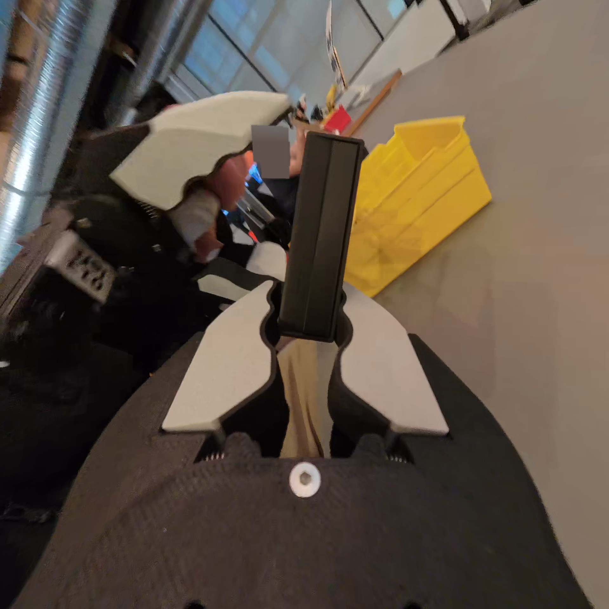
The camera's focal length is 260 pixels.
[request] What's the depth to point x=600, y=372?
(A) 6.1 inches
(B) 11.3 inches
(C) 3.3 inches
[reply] (A)
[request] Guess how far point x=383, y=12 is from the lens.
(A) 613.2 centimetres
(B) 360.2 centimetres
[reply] (B)
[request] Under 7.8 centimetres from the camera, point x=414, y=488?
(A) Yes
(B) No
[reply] (A)
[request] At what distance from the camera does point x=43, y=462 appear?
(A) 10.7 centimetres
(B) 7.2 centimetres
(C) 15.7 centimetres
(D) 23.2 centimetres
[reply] (D)
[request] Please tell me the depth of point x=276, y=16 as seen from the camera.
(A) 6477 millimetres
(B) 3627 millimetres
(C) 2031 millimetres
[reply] (B)
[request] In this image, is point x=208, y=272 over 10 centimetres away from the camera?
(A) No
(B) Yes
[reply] (B)
